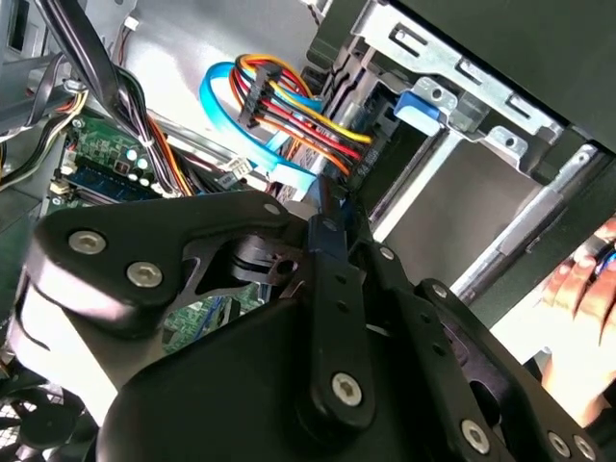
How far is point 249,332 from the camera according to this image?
0.249 feet

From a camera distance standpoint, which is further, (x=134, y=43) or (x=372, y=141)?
(x=134, y=43)

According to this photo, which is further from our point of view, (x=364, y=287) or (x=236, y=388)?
(x=364, y=287)

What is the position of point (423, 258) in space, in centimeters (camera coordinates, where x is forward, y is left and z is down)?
(23.6, -7.3, 1.8)

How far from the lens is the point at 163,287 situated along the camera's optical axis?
6.9 cm

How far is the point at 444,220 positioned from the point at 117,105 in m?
0.200

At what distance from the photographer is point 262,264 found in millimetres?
110

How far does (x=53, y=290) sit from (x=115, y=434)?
0.028 metres

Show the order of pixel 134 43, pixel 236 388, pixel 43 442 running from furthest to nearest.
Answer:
1. pixel 43 442
2. pixel 134 43
3. pixel 236 388

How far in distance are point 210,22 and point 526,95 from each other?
21.8 cm

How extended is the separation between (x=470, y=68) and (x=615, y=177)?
0.226 ft

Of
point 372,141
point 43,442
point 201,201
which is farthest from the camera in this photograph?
point 43,442

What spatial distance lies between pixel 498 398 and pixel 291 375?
0.058 m

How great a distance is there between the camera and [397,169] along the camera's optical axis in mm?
156

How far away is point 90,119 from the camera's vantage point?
27.8 cm

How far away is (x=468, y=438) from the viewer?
0.064 metres

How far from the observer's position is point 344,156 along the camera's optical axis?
149 millimetres

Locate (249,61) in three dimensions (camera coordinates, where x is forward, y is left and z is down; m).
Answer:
(0.147, 0.022, -0.065)

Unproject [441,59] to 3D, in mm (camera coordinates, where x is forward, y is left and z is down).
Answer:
(119, -42, -53)

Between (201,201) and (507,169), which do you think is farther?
(507,169)

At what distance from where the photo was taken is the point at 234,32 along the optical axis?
264 millimetres

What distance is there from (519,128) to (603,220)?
0.049 meters

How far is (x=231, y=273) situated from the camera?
0.109 metres
